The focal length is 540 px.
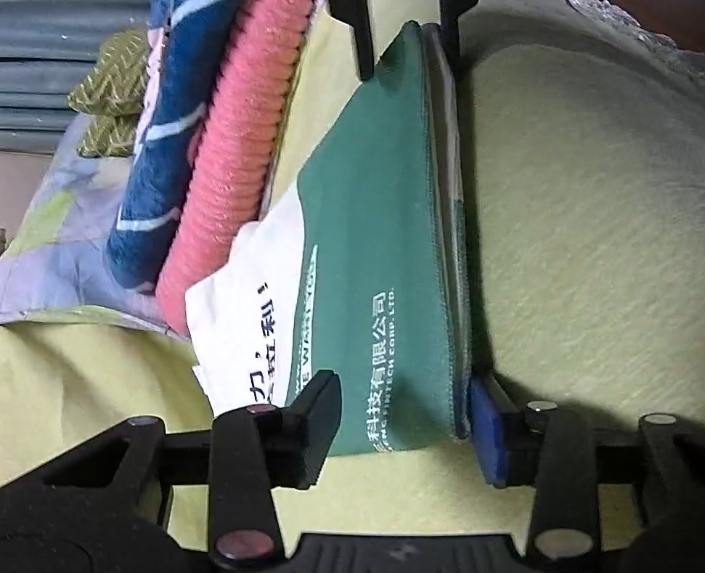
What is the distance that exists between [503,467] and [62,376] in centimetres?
72.2

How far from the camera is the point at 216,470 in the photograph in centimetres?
8.3

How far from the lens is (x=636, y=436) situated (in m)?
0.092

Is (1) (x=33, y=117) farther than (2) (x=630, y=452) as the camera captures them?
Yes

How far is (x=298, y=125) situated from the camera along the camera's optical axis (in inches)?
20.53

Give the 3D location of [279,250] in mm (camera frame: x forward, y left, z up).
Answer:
(364, 49, 24)

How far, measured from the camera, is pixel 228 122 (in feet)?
1.781

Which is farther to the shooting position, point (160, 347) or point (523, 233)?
point (160, 347)

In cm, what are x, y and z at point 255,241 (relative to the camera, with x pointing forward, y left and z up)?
(40.4, 7.3, 3.3)

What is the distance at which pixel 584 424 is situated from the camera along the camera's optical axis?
9.3 centimetres

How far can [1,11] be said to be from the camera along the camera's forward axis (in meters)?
1.132

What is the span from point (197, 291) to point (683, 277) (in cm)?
43.3

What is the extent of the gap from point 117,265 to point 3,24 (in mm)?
1043

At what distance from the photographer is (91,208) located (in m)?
0.882

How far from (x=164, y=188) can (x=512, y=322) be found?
560 mm

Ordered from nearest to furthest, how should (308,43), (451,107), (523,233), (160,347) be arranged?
(523,233), (451,107), (308,43), (160,347)

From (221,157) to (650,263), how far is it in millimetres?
518

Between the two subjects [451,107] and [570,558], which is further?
[451,107]

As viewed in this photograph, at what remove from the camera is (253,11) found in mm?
476

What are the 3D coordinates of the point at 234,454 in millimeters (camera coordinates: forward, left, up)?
(88, 20, -28)

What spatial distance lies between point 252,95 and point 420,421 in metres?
0.448

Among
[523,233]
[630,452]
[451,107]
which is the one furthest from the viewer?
[451,107]

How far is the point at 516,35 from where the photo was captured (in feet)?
0.663
